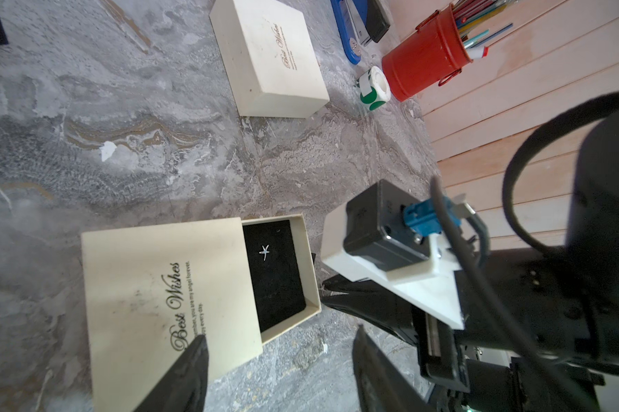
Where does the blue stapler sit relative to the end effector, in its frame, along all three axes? I'd say 11.7 cm right, 16.6 cm up and 35.2 cm forward.
